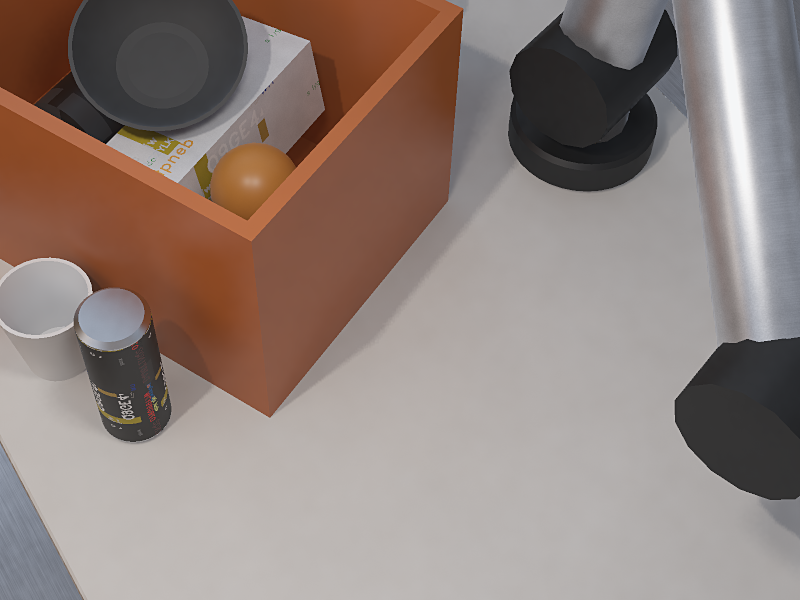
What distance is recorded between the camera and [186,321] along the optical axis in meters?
1.020

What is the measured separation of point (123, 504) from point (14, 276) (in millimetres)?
192

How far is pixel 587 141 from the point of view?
3.746 ft

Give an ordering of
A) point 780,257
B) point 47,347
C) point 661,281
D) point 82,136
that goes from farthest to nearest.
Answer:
point 661,281 → point 47,347 → point 82,136 → point 780,257

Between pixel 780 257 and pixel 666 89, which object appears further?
pixel 666 89

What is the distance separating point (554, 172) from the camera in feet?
3.877

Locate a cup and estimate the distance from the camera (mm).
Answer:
(45, 310), 1081 mm

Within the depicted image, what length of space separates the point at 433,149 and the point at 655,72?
0.204 metres

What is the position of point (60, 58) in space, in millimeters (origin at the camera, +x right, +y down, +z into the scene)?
(-306, -218, 1242)

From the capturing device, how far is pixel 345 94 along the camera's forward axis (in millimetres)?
1142

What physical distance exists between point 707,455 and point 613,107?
13.15 inches

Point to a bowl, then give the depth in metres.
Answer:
[157, 59], 1.041 metres

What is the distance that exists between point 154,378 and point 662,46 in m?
0.496

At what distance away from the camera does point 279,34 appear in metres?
1.073

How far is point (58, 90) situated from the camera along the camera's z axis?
1148mm

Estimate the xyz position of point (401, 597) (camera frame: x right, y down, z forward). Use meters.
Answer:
(0.001, 0.210, 0.975)

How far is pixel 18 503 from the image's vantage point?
1818mm

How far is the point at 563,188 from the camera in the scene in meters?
1.193

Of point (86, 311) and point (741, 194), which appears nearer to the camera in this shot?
point (741, 194)
